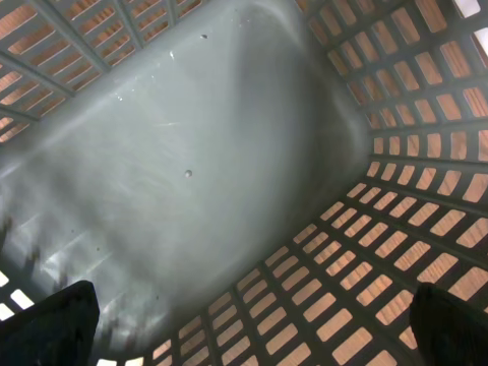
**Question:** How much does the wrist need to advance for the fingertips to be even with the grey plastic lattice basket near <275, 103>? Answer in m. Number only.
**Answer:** 0.267

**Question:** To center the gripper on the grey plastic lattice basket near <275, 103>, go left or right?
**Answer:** right

